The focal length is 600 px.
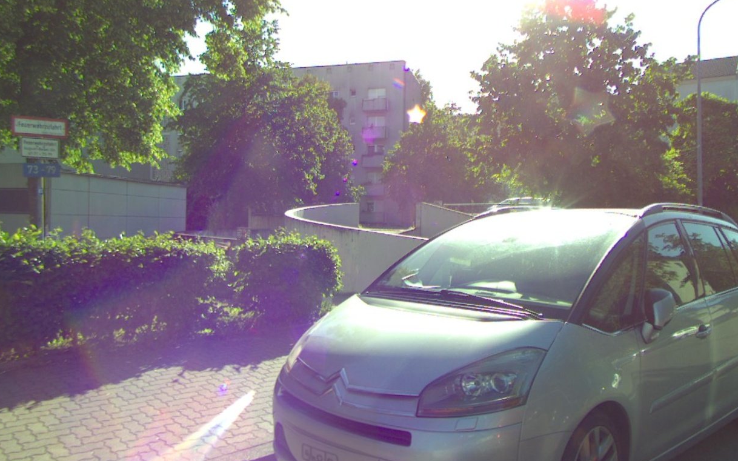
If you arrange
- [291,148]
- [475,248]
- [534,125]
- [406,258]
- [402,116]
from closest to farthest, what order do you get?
[475,248]
[406,258]
[534,125]
[291,148]
[402,116]

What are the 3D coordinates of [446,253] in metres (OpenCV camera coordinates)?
(0.57, 0.16, 4.60)

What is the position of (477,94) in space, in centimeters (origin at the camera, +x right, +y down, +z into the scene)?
(271, -330, 1544)

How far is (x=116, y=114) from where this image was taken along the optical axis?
957cm

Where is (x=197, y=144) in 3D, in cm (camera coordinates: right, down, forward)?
(-873, -420, 2989)

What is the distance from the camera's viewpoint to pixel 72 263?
228 inches

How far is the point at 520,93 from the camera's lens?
55.2 ft

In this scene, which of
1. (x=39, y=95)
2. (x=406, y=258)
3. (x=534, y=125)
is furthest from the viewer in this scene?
(x=534, y=125)

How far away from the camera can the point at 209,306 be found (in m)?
8.16

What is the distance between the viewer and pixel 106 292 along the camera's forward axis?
239 inches

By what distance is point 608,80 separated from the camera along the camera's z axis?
1426 cm

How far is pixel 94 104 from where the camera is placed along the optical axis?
857 centimetres

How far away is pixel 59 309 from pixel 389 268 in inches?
141

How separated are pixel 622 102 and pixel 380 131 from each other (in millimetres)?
44497

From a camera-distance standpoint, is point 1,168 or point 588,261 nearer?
point 588,261

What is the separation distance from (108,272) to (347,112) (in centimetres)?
5725

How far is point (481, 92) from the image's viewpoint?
50.6ft

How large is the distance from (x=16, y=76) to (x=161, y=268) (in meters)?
5.11

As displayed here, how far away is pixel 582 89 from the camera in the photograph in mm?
15197

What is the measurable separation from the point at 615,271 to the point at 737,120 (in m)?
27.2

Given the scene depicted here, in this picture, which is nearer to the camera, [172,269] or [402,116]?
[172,269]

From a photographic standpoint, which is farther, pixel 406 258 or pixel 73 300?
pixel 73 300

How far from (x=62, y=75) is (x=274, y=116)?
19008 mm
